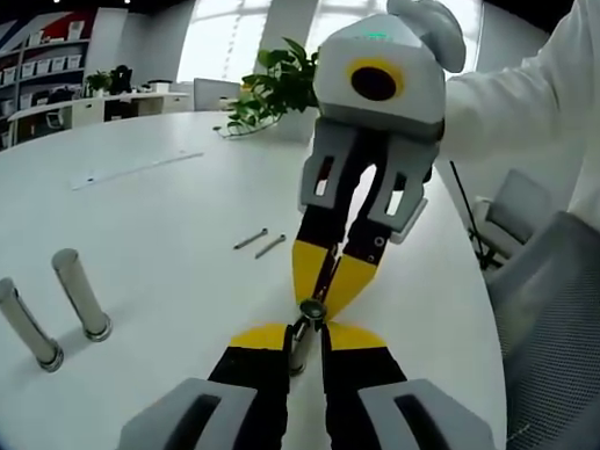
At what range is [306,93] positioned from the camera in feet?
2.296

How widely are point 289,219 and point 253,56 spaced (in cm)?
323.2

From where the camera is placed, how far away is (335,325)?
0.362 ft

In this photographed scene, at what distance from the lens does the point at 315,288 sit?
132mm

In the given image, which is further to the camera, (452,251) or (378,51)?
(452,251)

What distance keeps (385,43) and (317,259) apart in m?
0.116

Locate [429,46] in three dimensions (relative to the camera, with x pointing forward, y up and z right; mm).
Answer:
(88, 91, 67)

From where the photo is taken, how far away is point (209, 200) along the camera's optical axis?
12.51 inches

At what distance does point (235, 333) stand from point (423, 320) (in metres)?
0.172

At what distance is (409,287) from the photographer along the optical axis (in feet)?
0.809

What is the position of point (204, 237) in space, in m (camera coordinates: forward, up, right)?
(0.248, -0.014, -0.101)

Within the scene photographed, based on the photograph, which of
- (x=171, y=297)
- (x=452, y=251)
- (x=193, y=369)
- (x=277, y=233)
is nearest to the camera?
(x=193, y=369)

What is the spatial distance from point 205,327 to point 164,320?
0.032m

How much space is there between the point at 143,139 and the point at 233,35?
3290 mm

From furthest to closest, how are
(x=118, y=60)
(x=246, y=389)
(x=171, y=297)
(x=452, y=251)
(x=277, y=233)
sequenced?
(x=118, y=60)
(x=452, y=251)
(x=277, y=233)
(x=171, y=297)
(x=246, y=389)

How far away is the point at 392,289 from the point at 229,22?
3.999 m

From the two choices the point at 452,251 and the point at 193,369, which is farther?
the point at 452,251

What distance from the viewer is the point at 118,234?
209 mm

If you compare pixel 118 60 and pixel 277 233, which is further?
pixel 118 60

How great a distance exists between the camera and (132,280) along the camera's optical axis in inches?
6.68

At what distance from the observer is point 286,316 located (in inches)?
7.27

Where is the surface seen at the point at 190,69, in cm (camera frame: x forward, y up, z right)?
(313.6, 254.0, -180.9)

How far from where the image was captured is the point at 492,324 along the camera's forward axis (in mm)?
205
